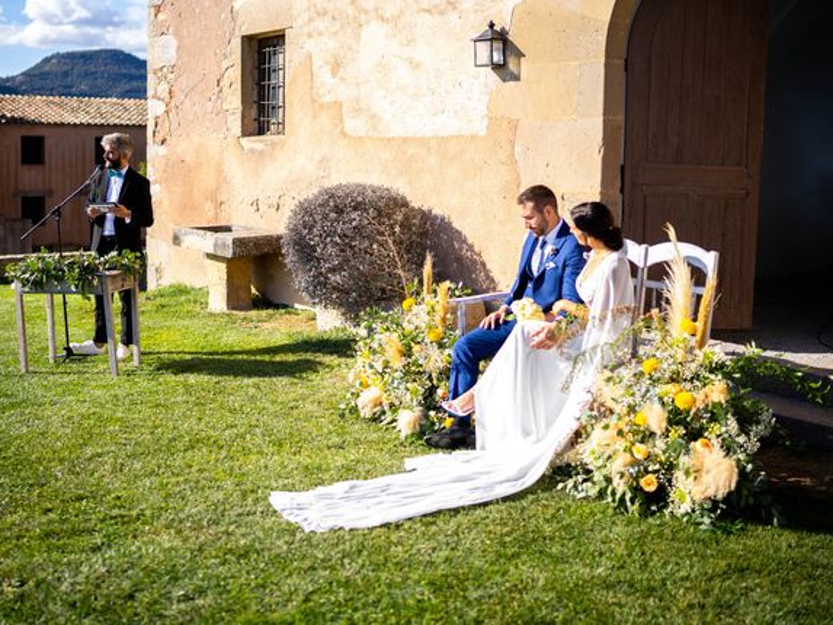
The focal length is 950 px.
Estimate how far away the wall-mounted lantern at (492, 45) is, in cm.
709.8
